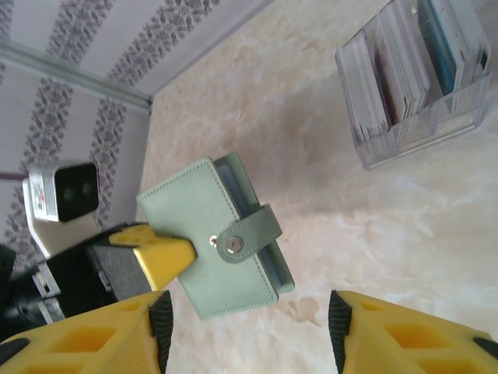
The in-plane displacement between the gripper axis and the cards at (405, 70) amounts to 0.108 meters to the right and 0.056 meters up.
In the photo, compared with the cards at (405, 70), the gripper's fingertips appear lower.
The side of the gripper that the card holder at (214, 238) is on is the left.
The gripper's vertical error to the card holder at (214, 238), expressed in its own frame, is 0.046 meters down.
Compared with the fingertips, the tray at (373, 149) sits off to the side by 0.103 meters to the right.
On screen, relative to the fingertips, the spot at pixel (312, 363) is lower.
